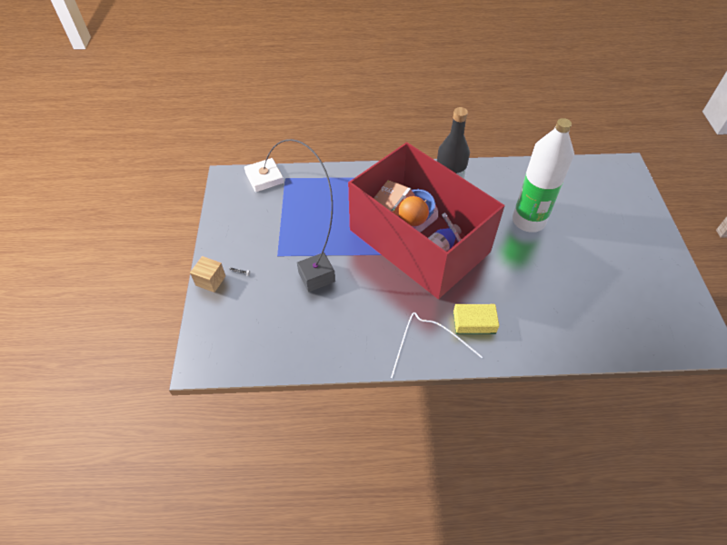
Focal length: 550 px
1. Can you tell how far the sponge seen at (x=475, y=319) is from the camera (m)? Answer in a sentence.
I'd say 1.21 m.
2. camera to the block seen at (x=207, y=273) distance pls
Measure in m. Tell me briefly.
About 1.26 m.
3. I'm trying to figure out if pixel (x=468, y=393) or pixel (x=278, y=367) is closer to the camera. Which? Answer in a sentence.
That's pixel (x=278, y=367).
